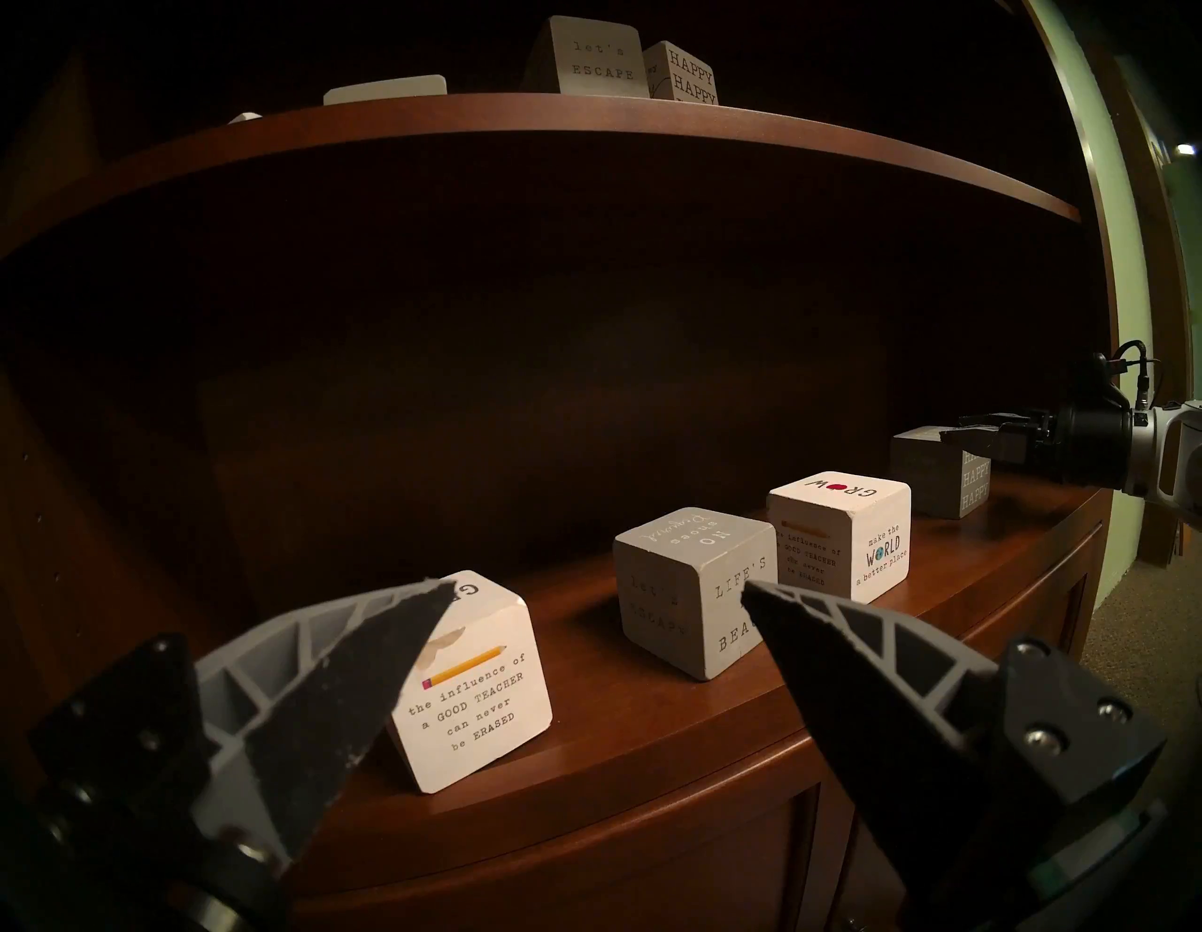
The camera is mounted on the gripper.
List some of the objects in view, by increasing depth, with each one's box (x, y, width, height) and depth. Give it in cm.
1. white block: [389, 571, 163, 222]; 20.9 cm
2. white block: [323, 75, 124, 30]; 23.9 cm
3. white block: [614, 508, 163, 172]; 25.3 cm
4. white block: [767, 472, 144, 131]; 28.8 cm
5. white block: [522, 16, 127, 82]; 29.5 cm
6. white block: [643, 41, 75, 64]; 33.4 cm
7. gray cube with text: [890, 426, 101, 93]; 40.4 cm

